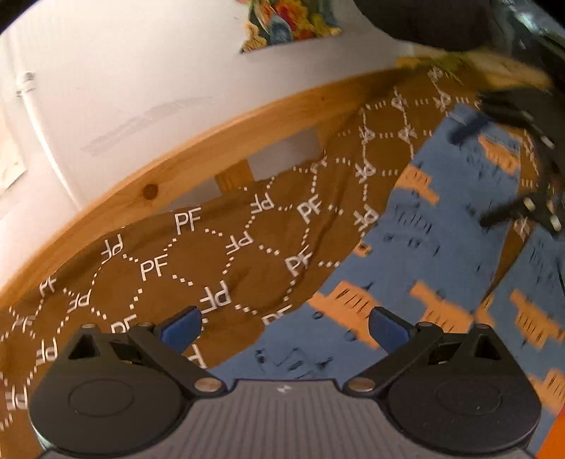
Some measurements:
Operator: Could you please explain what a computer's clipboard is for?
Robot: It temporarily holds copied or cut content so that it can be pasted elsewhere.
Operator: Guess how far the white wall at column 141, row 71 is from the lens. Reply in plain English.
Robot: The camera is separated from the white wall at column 141, row 71 by 25.7 centimetres.
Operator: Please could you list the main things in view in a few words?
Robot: Patterned fabric, wooden rail, wall, black gripper parts
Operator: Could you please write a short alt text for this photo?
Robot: Patterned fabric is draped against a curved wooden rail, with black gripper parts in the foreground.
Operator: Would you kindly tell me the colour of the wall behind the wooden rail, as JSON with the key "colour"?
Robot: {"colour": "white"}
